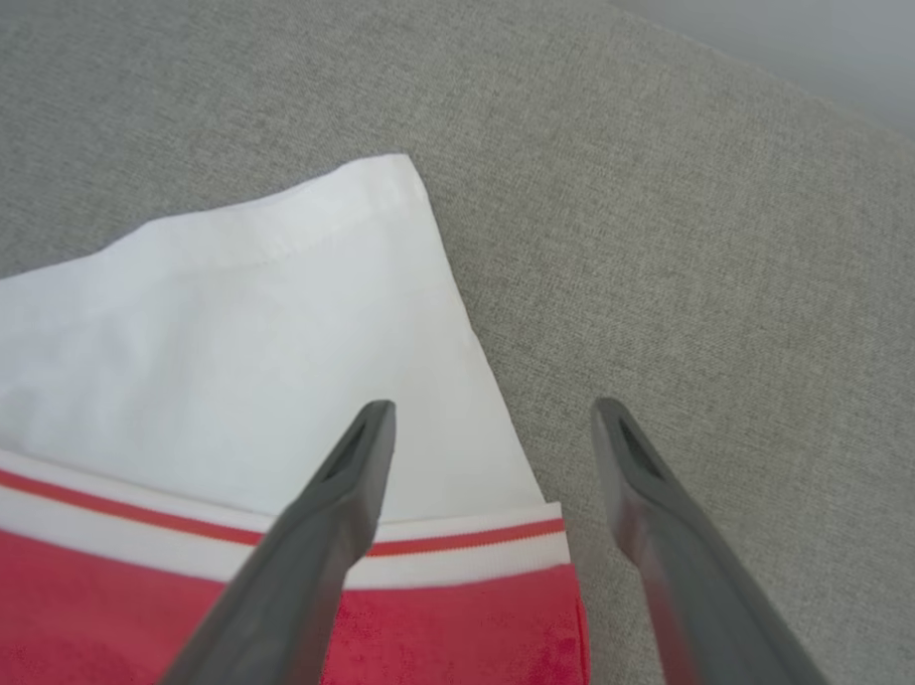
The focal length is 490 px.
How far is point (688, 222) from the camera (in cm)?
17.3
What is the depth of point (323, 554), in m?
0.071
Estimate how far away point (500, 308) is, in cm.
16.0
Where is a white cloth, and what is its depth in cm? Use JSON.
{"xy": [190, 353], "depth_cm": 14.6}
